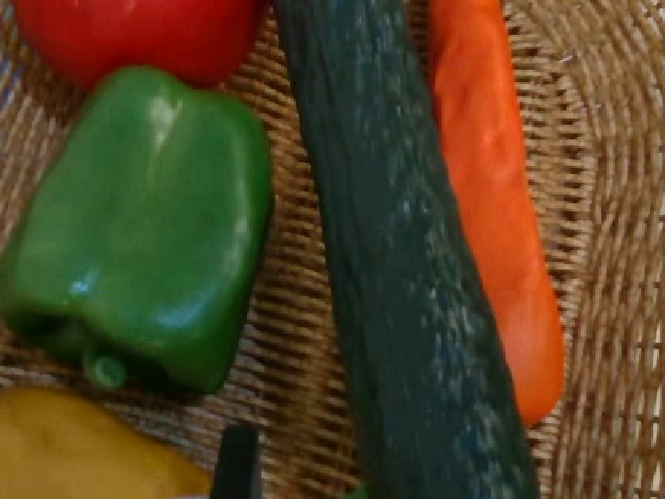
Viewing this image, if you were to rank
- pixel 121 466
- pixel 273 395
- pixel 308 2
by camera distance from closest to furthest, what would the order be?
1. pixel 121 466
2. pixel 308 2
3. pixel 273 395

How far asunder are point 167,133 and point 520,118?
11.1cm

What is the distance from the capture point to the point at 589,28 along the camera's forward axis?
1.051 ft

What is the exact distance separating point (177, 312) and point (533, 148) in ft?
0.480

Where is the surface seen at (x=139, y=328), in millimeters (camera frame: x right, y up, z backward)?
(-46, -19, -219)

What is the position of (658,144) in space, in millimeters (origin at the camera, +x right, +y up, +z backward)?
(104, 33, -304)

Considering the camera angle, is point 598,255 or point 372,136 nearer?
point 372,136

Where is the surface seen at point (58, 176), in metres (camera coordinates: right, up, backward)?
(-0.070, 0.019, -0.233)

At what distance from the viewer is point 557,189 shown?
30.7cm

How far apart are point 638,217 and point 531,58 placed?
0.219 feet

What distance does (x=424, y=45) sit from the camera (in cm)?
31.1

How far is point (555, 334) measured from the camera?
0.257 m

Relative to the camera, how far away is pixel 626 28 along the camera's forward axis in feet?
1.032

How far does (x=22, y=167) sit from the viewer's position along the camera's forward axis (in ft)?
0.942

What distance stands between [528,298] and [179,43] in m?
0.120

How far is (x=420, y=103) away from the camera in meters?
0.235

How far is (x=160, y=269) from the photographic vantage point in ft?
0.737

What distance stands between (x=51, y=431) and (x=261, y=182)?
83 mm

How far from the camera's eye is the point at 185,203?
232mm

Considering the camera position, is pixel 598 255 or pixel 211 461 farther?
pixel 598 255

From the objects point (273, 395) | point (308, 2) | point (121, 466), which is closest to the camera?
point (121, 466)

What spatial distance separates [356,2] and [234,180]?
5.5 centimetres

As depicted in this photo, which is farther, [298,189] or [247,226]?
[298,189]
